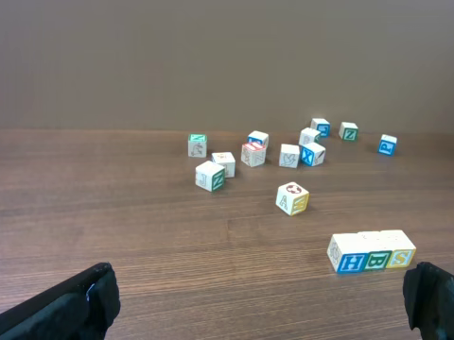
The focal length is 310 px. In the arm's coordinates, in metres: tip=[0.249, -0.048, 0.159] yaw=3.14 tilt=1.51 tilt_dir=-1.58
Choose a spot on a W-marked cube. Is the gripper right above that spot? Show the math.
W-marked cube: at (210, 170)
Where the gripper would land: below the picture
Gap right in the picture: about -0.061 m
Gap up in the picture: about 0.309 m
Picture right, in the arm's axes = (cos(yaw), sin(yaw)) = (cos(3.14), sin(3.14)) = (-1.000, 0.002)
Picture up, in the arm's axes = (-sin(yaw), cos(yaw)) = (-0.002, -1.000)
Move = gap right * picture right + gap up * picture up = -0.061 * (-1.000, 0.002) + 0.309 * (-0.002, -1.000) = (0.060, -0.309) m
Goal = tip + move = (0.249, -0.048) + (0.060, -0.309) = (0.309, -0.357) m
Length of the move = sqrt(0.060^2 + (-0.309)^2) = 0.315 m
Lined up (within 0.02 m)? 0.315 >= 0.02, so no
